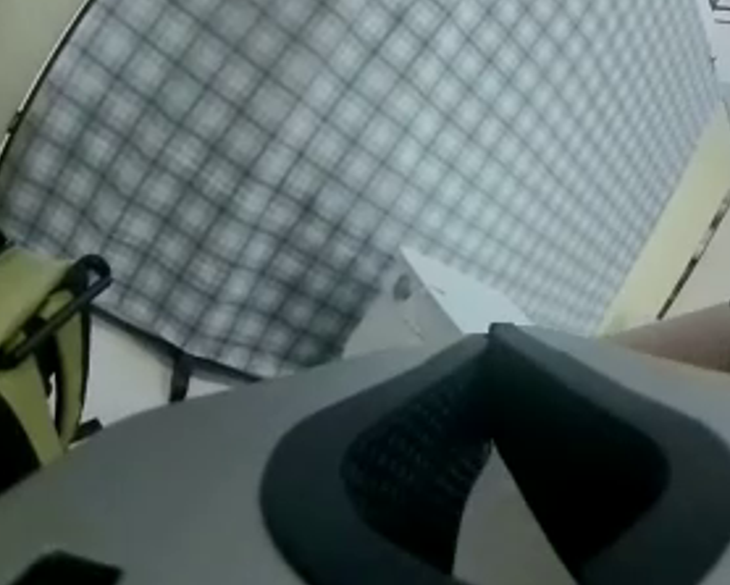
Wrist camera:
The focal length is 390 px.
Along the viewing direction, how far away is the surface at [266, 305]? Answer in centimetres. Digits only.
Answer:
90.6
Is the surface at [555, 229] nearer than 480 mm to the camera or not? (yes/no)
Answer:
no
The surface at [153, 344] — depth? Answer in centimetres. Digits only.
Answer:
88.7
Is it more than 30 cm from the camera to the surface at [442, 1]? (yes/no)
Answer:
yes
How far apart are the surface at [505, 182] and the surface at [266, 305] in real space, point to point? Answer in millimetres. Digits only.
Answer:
627
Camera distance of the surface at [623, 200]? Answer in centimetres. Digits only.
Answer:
123.7
